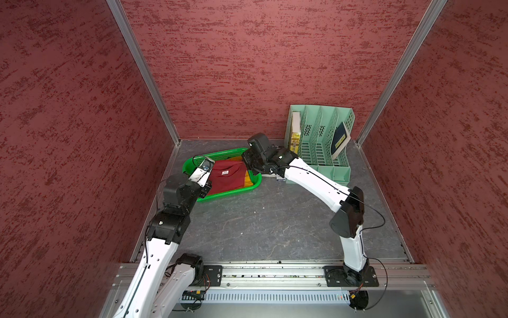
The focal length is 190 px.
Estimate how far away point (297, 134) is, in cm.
89.2
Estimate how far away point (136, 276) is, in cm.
42.2
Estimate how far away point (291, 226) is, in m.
0.88
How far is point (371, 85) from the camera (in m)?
0.99
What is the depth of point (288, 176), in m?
0.58
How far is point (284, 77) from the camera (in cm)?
94.4
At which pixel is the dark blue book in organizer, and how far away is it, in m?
(341, 137), 1.047 m
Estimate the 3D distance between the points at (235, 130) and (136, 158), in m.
0.56
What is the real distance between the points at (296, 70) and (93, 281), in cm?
114.9
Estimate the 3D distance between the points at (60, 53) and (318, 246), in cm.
110.2
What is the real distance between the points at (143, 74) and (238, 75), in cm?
44.7
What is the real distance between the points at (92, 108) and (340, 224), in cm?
85.4
